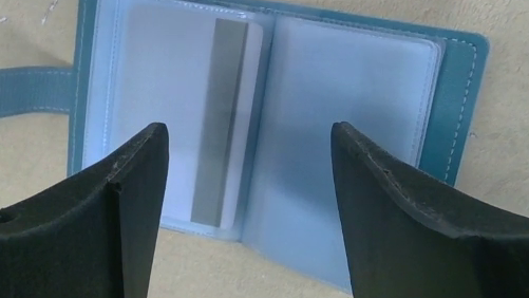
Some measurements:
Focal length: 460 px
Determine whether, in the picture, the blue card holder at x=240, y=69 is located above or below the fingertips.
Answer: above
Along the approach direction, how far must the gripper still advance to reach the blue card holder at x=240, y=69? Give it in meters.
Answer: 0.034
